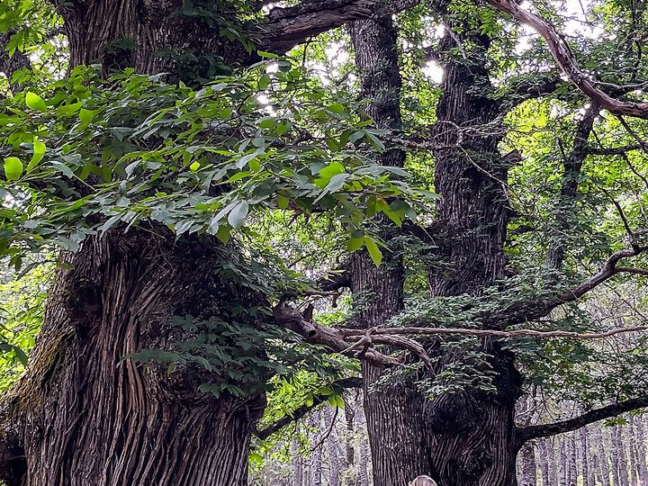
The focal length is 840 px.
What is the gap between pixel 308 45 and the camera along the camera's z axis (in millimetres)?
11946

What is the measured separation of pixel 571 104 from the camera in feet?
36.6

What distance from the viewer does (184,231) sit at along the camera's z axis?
128 inches

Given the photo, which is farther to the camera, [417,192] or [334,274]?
[334,274]

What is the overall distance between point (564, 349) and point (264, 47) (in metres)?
5.98

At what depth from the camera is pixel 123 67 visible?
5752mm

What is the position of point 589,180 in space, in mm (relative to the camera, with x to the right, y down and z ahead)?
(4108, -972, 13487)

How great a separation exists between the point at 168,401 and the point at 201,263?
93 centimetres

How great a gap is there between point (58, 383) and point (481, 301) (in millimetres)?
6056

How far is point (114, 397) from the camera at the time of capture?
5.44m

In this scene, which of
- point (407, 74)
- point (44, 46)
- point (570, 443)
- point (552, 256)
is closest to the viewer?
point (44, 46)

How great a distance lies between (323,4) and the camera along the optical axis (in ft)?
23.5

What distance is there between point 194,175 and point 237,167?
379 millimetres

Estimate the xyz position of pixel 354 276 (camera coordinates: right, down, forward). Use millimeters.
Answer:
(428, 508, 12693)

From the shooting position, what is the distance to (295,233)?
12257mm

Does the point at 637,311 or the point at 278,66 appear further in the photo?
the point at 637,311

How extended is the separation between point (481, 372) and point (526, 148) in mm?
6497

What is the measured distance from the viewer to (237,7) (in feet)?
20.8

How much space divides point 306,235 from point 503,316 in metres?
2.61

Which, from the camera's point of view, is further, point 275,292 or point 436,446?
point 436,446

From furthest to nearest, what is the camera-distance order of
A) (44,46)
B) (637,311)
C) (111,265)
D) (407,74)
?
(637,311), (407,74), (44,46), (111,265)

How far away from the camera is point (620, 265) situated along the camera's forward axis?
8.02 m

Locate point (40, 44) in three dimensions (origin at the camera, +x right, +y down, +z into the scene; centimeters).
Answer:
(-268, -187, 785)
